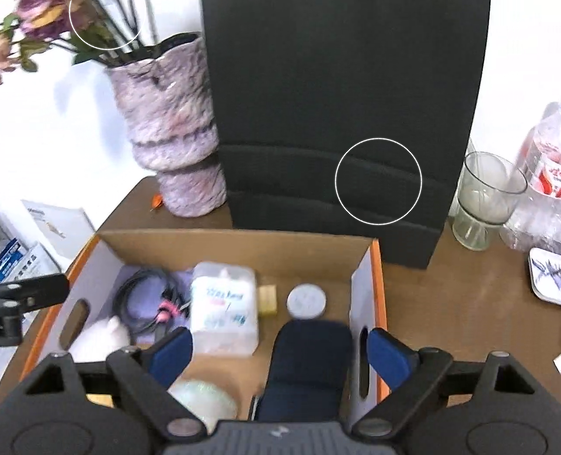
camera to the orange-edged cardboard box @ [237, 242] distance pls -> 33.8 centimeters
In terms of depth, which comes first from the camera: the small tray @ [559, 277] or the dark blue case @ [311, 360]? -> The dark blue case
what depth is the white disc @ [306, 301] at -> 33.4 centimeters
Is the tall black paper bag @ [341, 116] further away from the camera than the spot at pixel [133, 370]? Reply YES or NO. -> YES
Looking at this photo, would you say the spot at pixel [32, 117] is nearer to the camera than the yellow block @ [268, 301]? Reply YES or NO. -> NO
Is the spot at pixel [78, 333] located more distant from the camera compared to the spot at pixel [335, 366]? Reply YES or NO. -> YES
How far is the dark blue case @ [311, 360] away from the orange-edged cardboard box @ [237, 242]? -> 14.4 centimeters
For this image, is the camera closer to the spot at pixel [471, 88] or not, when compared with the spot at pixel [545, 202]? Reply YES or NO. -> YES
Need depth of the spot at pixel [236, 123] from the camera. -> 32.8 centimeters
